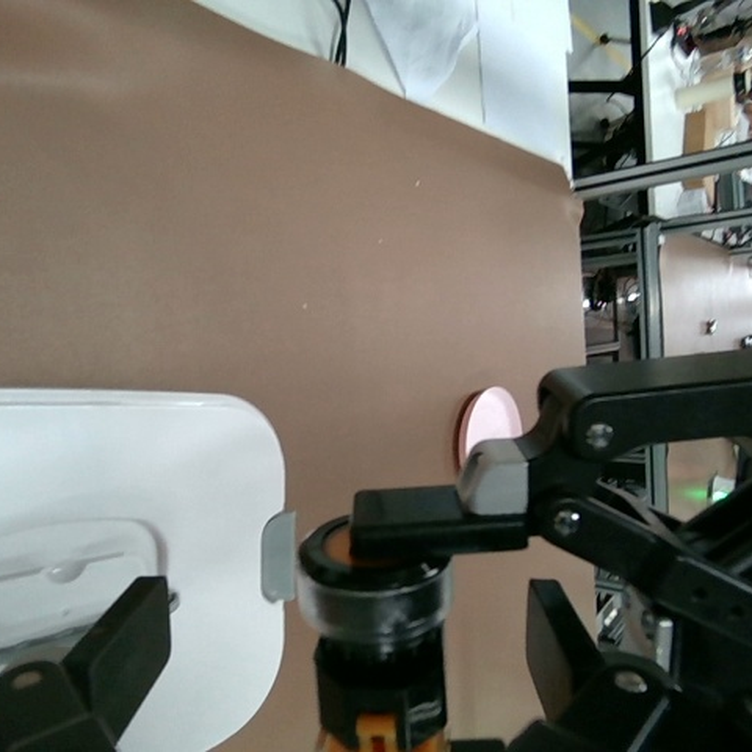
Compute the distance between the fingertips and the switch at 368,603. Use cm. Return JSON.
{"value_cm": 1.3}
